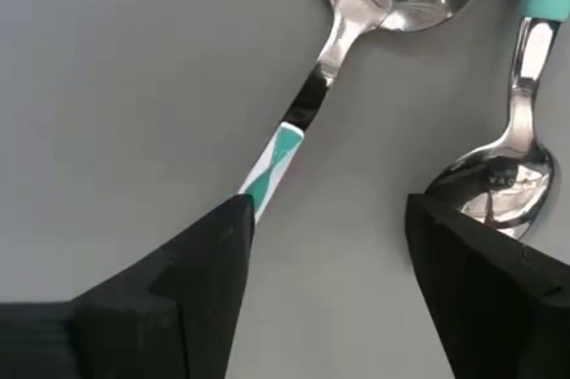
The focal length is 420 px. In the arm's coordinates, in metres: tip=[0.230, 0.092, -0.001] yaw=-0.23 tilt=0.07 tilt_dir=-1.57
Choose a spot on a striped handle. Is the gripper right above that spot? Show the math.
Striped handle: at (262, 184)
Going straight down, the gripper lands at: (335, 198)
Error right in the image: about -0.020 m
Error up in the image: about 0.006 m
Image right, in the arm's axes = (cos(yaw), sin(yaw)) = (cos(-0.23), sin(-0.23)) = (0.974, -0.228)
Image up, in the arm's axes = (-sin(yaw), cos(yaw)) = (0.228, 0.974)
Move = error right * image right + error up * image up = -0.020 * (0.974, -0.228) + 0.006 * (0.228, 0.974) = (-0.018, 0.010) m
Goal = tip + move = (0.230, 0.092) + (-0.018, 0.010) = (0.212, 0.102) m
Distance to move = sqrt((-0.018)^2 + 0.010^2) = 0.021 m
Lined up (within 0.02 m)? 0.021 >= 0.02, so no
